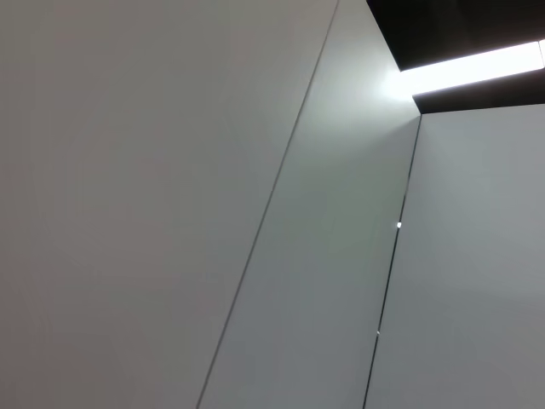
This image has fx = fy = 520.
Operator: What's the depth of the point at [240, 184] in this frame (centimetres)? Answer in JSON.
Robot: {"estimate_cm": 66.7}
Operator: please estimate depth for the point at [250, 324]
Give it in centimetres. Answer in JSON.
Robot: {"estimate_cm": 67.6}
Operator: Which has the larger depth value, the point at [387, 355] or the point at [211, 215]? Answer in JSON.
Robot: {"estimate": "point at [387, 355]"}
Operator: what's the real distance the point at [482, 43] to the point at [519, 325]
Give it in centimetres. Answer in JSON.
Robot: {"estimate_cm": 230.9}
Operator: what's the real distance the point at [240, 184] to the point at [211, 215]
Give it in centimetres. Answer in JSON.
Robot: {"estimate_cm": 7.0}
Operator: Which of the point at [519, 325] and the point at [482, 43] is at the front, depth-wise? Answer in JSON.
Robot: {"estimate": "point at [519, 325]"}
